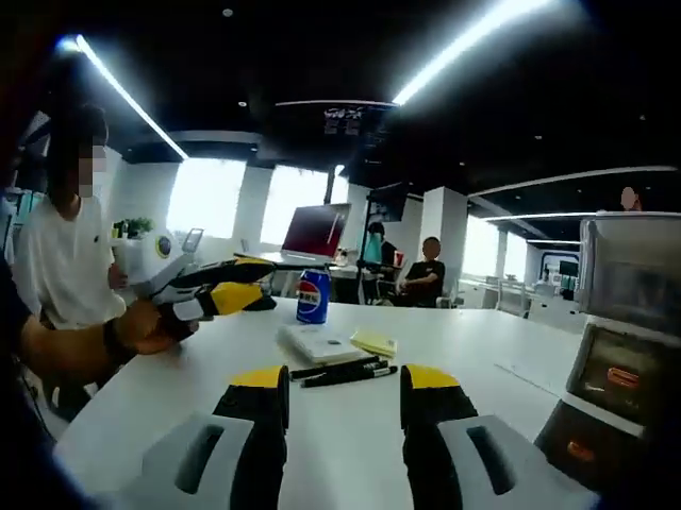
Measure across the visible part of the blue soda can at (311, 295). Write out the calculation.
Actual size ~ 6.3 cm
Opposite edges: (299, 294), (330, 298)
Apparent size = sqrt((330 - 299)**2 + (298 - 294)**2) = 31 px
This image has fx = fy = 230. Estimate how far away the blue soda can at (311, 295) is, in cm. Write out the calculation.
Distance from the camera = focal length * actual size / apparent size = 230 * 6.3 / 31 = 46.7 cm
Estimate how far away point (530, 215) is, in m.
3.61
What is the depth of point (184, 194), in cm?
360.3
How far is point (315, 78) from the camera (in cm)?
192.4
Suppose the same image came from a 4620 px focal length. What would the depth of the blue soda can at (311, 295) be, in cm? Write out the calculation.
Distance from the camera = focal length * actual size / apparent size = 4620 * 6.3 / 31 = 938.9 cm
